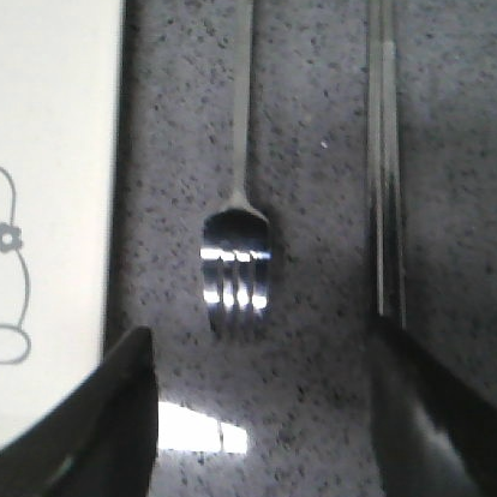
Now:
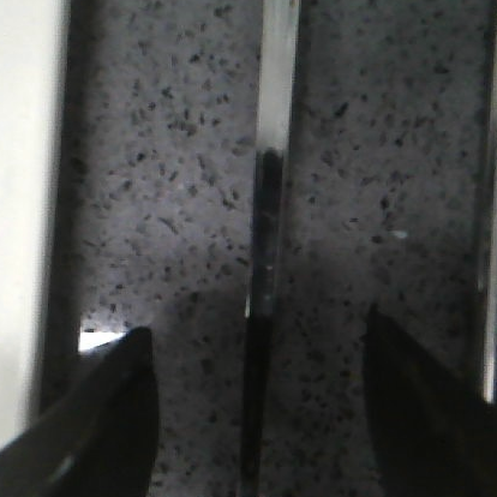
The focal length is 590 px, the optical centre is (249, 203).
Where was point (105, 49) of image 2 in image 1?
out of view
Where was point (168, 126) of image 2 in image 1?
[188, 4]
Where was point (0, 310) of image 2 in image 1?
[93, 108]
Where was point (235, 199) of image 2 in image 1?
[228, 43]
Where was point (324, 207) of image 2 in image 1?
[280, 45]
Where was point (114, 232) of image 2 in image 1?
[158, 64]
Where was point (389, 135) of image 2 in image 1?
[316, 3]
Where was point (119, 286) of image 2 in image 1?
[161, 94]
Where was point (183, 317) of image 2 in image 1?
[198, 110]
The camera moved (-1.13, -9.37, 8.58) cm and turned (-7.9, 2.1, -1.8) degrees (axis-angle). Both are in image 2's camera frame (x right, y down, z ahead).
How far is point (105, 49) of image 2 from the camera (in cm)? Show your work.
In image 1: out of view, so can't triangulate
Estimated depth ≈ 13.6 cm
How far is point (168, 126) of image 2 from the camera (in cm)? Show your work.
In image 1: (188, 4)
Lens distortion: small
With the camera's turn undone = (188, 4) rotated by (7.9, -2.1, 1.8) degrees = (170, -95)
Disparity in y = -95 − 126 = -221 px
Pixels from centre = -95 − 203 = -298 px
Depth = (focal length × move down − pixels from centre × move ahead) ÷ disparity = (590 × (-9.37) − (-298) × 8.58) ÷ (-221) = (-5528.3 − (-2556.84)) ÷ (-221) = -2971.46 ÷ (-221) = 13.4 cm
